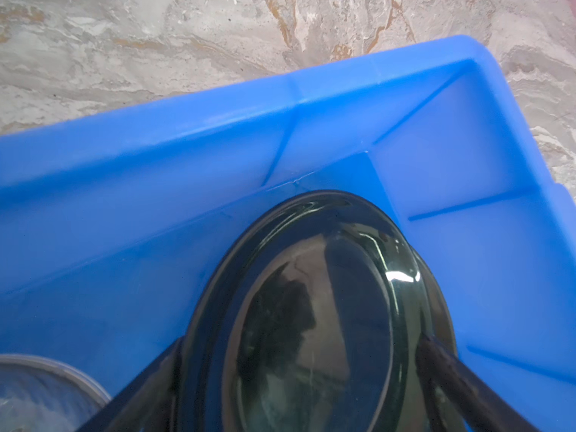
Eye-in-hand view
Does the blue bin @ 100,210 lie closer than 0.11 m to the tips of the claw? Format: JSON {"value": true}
